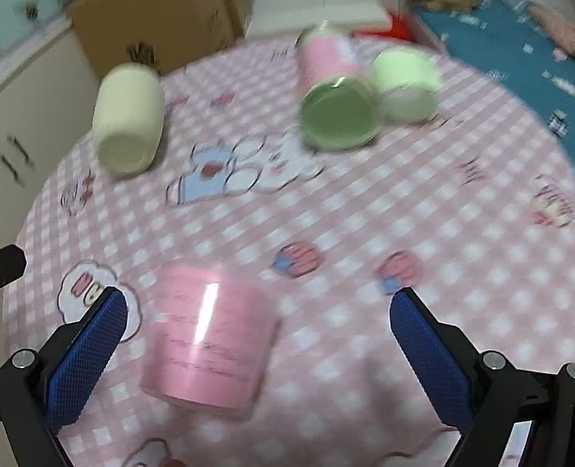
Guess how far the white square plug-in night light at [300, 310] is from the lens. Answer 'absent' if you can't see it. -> absent
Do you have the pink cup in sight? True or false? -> True
